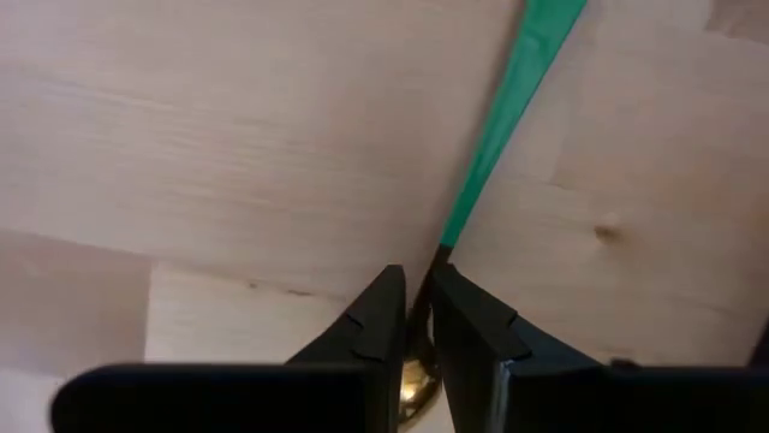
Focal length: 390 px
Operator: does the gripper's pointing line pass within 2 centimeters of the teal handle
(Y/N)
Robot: N
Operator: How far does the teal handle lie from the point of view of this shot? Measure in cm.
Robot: 10.3
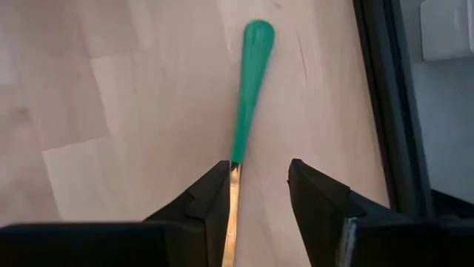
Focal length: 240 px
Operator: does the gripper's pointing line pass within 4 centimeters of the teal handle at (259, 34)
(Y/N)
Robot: N
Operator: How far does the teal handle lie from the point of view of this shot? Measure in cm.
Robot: 17.5
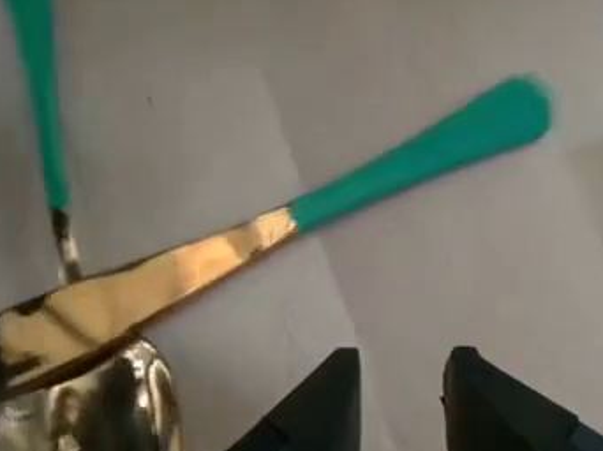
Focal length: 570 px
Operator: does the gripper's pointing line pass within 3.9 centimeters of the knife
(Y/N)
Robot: N
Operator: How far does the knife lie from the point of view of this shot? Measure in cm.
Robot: 14.3
